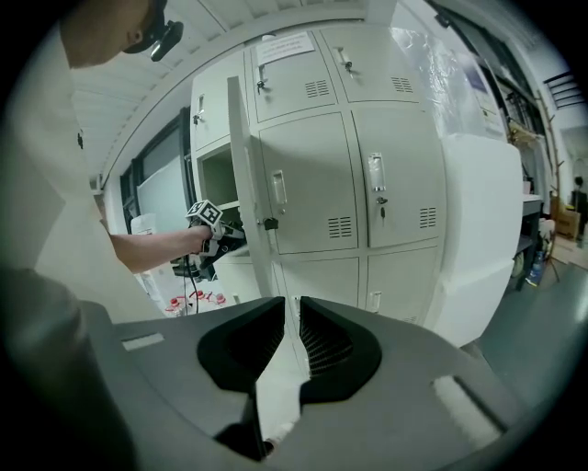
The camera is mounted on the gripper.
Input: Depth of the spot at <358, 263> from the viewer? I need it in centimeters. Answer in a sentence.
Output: The range from the camera to the spot at <358, 263> is 41.5 cm.
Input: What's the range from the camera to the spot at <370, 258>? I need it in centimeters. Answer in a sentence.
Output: The estimated depth of the spot at <370, 258> from the camera is 40.1 cm.
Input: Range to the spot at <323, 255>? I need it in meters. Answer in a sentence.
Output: Relative to the camera, the spot at <323, 255> sits at a depth of 0.431 m.
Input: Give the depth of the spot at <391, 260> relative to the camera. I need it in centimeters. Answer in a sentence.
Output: From the viewpoint of this photo, the spot at <391, 260> is 38.7 cm away.
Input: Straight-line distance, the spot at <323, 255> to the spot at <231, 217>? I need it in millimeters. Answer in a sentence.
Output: The straight-line distance between the spot at <323, 255> and the spot at <231, 217> is 459 mm.
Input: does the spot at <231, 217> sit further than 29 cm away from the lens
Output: yep
